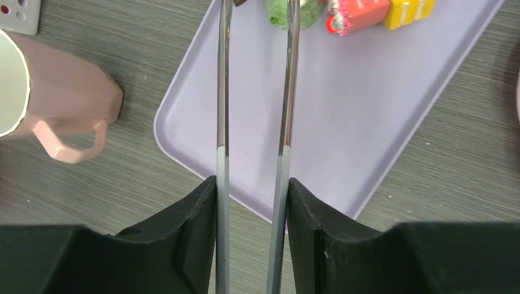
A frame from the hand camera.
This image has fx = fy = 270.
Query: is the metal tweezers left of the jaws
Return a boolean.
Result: True
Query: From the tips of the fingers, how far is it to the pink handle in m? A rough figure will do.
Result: About 0.15 metres.
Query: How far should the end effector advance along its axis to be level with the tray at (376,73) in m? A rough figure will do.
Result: About 0.12 metres.
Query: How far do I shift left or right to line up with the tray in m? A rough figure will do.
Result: Right: 0.11 metres.
